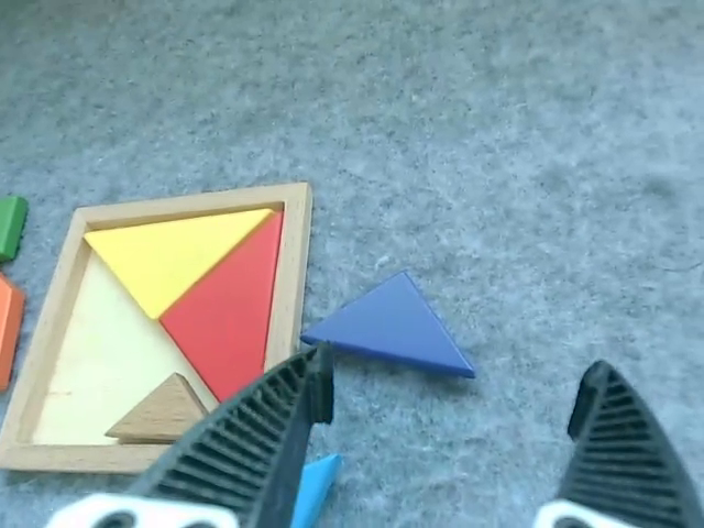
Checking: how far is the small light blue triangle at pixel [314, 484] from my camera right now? 16.1 cm
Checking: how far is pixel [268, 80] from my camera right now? 27.0 cm
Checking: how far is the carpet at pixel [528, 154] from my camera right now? 20.9 cm
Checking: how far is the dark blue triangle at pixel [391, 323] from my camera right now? 17.9 cm
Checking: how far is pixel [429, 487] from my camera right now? 16.1 cm
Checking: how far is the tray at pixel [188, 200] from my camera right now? 22.9 cm
